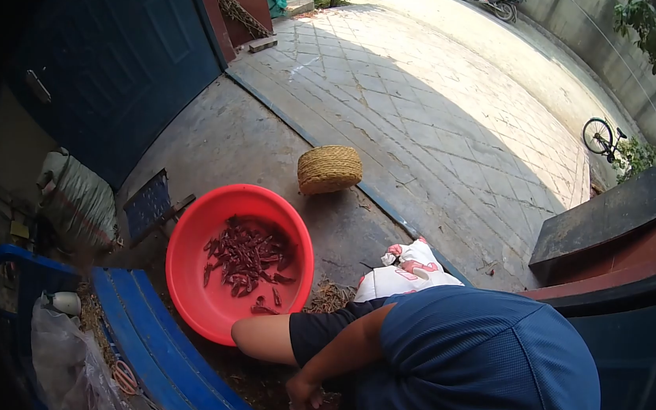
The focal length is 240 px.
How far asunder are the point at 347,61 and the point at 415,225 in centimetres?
150.3

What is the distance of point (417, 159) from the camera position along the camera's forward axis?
1254 millimetres

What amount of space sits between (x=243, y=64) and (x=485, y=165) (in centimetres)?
206.4

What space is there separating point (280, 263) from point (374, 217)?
0.48 metres

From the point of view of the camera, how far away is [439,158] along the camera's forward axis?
1.28 meters

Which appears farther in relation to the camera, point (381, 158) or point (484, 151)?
point (484, 151)

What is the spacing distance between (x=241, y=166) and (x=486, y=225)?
1.40 m

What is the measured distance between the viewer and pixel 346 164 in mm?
947

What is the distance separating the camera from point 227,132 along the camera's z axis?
143.5cm

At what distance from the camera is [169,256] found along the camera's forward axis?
867 millimetres

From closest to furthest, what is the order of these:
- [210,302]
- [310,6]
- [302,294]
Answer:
1. [302,294]
2. [210,302]
3. [310,6]

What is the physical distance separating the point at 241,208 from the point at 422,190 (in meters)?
0.89

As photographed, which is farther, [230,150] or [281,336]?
[230,150]

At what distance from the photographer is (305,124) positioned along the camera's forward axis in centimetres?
134.5

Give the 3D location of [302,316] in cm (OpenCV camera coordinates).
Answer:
(-6.3, 25.3, 50.7)

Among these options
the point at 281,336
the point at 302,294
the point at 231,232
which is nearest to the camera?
the point at 281,336

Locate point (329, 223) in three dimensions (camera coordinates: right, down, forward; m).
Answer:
(0.006, 0.086, 1.130)

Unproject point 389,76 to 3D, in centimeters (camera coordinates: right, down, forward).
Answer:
(47.7, -104.3, 170.8)

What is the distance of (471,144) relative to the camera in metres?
1.38

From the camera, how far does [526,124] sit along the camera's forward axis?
1771 mm

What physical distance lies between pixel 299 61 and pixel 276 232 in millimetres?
1431

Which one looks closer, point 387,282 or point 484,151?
point 387,282

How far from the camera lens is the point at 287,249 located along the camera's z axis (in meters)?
1.05
